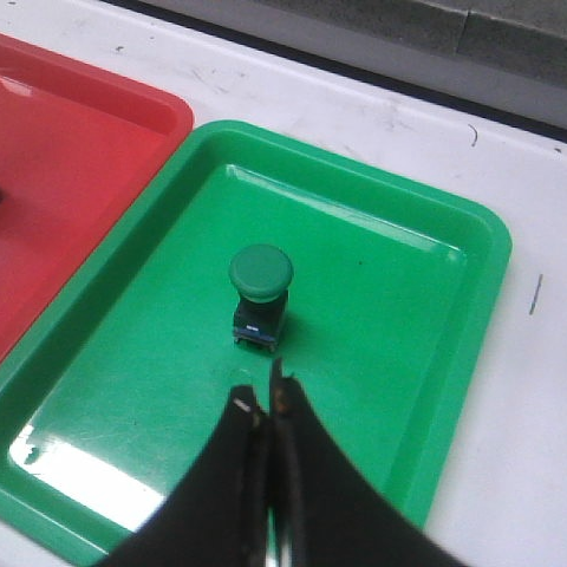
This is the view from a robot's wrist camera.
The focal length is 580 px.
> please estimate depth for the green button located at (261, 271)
Approximately 34.0 cm
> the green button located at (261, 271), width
Approximately 3.7 cm
